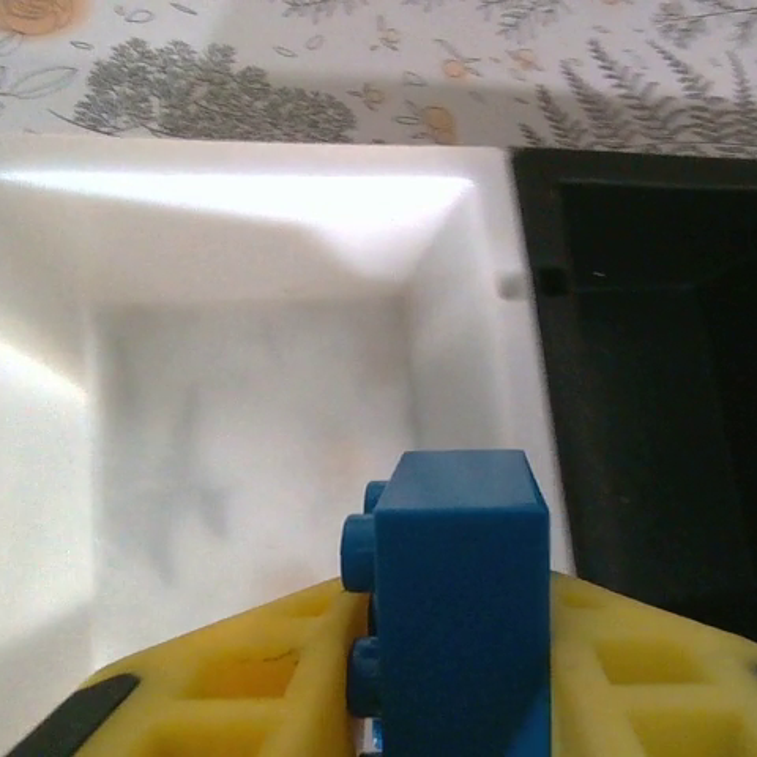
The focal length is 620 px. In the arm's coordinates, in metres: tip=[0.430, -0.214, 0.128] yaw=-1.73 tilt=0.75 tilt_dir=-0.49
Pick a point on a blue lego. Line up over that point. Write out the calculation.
Blue lego: pixel (448, 540)
Where the gripper would land: (446, 604)
Offset right in the picture ≈ -0.008 m
Offset up in the picture ≈ 0.010 m
Picture right, in the arm's axes = (cos(yaw), sin(yaw)) = (cos(-1.73), sin(-1.73)) = (-0.159, -0.987)
Picture up, in the arm's axes = (-sin(yaw), cos(yaw)) = (0.987, -0.159)
Move = offset right * picture right + offset up * picture up = -0.008 * (-0.159, -0.987) + 0.010 * (0.987, -0.159) = (0.011, 0.006) m
New position = tip + move = (0.430, -0.214) + (0.011, 0.006) = (0.441, -0.208) m
Length of the move = sqrt(0.011^2 + 0.006^2) = 0.013 m
Lined up before moving (within 0.02 m)? 0.013 < 0.02, so yes
